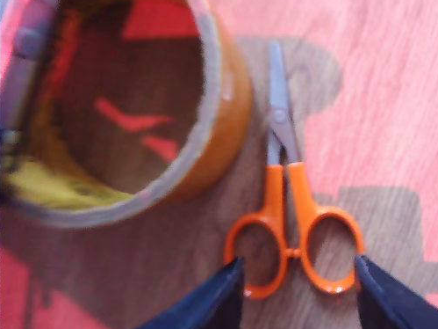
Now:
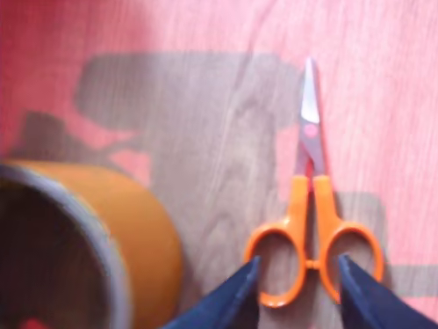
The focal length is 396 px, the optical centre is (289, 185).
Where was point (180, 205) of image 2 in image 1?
[257, 49]
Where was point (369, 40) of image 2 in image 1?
out of view
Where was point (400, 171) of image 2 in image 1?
out of view
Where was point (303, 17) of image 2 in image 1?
out of view
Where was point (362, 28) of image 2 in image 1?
out of view
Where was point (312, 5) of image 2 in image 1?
out of view
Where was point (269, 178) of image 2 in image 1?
[355, 34]
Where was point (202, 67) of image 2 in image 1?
out of view
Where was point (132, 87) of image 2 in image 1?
out of view
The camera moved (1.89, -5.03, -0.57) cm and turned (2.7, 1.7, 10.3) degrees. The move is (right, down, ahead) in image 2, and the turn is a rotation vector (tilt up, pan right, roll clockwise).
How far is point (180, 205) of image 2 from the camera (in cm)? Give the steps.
Match in image 1: (257, 49)
Lens distortion: small
With the camera's turn undone = (257, 49) rotated by (-2.7, -1.7, -10.3) degrees = (224, 78)
Disparity in y = 78 - 205 = -127 px
Pixels from centre = 78 - 185 = -107 px
Depth = (focal length × move down - pixels from centre × move ahead) / disparity = (396 × (-5.03) - (-107) × (-0.57)) / (-127) = (-1991.88 - 60.99) / (-127) = -2052.87 / (-127) = 16.2 cm
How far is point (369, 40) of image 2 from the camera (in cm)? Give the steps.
Match in image 1: out of view, so can't triangulate
Depth ≈ 15.6 cm
